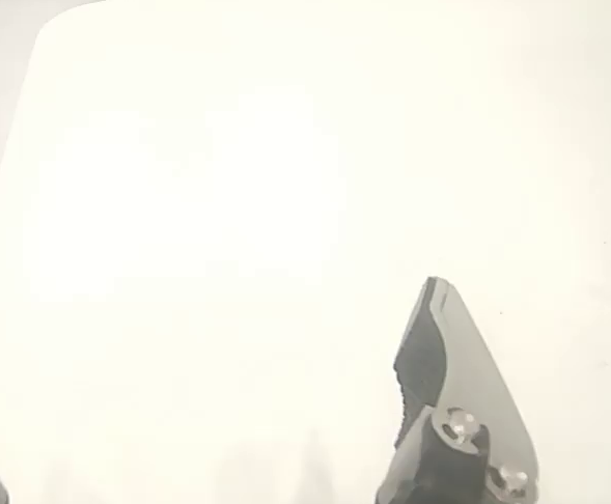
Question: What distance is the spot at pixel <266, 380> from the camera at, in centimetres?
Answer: approx. 26.2 centimetres

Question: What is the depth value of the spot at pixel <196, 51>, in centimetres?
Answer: approx. 43.9 centimetres

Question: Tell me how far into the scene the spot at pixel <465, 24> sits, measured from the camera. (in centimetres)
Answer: approx. 44.7 centimetres

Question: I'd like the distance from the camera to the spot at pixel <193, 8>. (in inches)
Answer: approx. 18.7 inches

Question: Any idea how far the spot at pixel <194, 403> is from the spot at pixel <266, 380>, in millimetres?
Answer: approx. 40 millimetres

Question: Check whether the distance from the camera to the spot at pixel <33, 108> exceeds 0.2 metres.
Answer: yes

